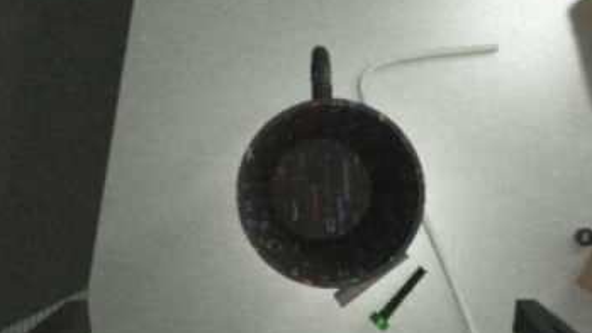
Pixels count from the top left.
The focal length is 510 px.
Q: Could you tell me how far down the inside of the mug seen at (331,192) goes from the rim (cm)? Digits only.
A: 12.7
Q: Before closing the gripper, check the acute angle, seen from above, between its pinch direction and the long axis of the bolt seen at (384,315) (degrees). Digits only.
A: 49
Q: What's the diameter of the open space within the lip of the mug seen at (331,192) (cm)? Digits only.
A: 9.2
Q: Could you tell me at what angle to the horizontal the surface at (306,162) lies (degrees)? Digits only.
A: 0
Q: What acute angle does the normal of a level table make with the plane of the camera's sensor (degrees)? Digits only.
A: 88
